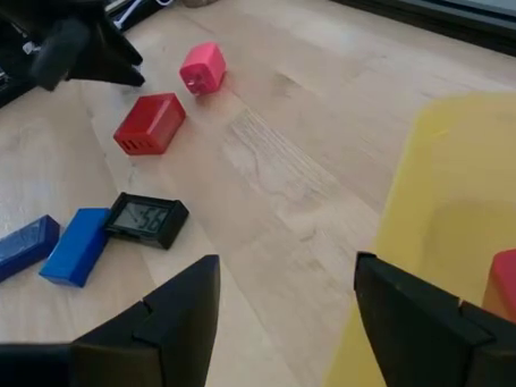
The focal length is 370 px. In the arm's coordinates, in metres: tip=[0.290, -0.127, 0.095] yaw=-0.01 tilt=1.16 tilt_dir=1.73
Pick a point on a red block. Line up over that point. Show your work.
Red block: at (154, 118)
Spot straight below the gripper: (342, 375)
Error right in the picture ≈ -0.122 m
Error up in the picture ≈ 0.221 m
Picture right, in the arm's axes = (cos(yaw), sin(yaw)) = (cos(-0.01), sin(-0.01)) = (1.000, -0.010)
Picture up, in the arm's axes = (-sin(yaw), cos(yaw)) = (0.010, 1.000)
Move = error right · picture right + error up · picture up = -0.122 · (1.000, -0.010) + 0.221 · (0.010, 1.000) = (-0.120, 0.222) m
New position = tip + move = (0.290, -0.127) + (-0.120, 0.222) = (0.170, 0.095) m
Distance to move = √((-0.120)² + 0.222²) = 0.252 m
Lined up to begin with (within 0.02 m)? 0.252 ≥ 0.02, so no
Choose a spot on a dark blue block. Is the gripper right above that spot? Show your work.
Dark blue block: at (24, 247)
Spot straight below the gripper: (342, 375)
Error right in the picture ≈ -0.231 m
Error up in the picture ≈ 0.117 m
Picture right, in the arm's axes = (cos(yaw), sin(yaw)) = (cos(-0.01), sin(-0.01)) = (1.000, -0.010)
Picture up, in the arm's axes = (-sin(yaw), cos(yaw)) = (0.010, 1.000)
Move = error right · picture right + error up · picture up = -0.231 · (1.000, -0.010) + 0.117 · (0.010, 1.000) = (-0.230, 0.119) m
New position = tip + move = (0.290, -0.127) + (-0.230, 0.119) = (0.060, -0.008) m
Distance to move = √((-0.230)² + 0.119²) = 0.259 m
Lined up (within 0.02 m)? 0.259 ≥ 0.02, so no
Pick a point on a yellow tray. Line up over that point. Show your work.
Yellow tray: at (502, 185)
Spot straight below the gripper: (342, 375)
Error right in the picture ≈ 0.099 m
Error up in the picture ≈ 0.076 m
Picture right, in the arm's axes = (cos(yaw), sin(yaw)) = (cos(-0.01), sin(-0.01)) = (1.000, -0.010)
Picture up, in the arm's axes = (-sin(yaw), cos(yaw)) = (0.010, 1.000)
Move = error right · picture right + error up · picture up = 0.099 · (1.000, -0.010) + 0.076 · (0.010, 1.000) = (0.100, 0.075) m
New position = tip + move = (0.290, -0.127) + (0.100, 0.075) = (0.390, -0.052) m
Distance to move = √(0.100² + 0.075²) = 0.125 m
Lined up to begin with (within 0.02 m)? 0.125 ≥ 0.02, so no
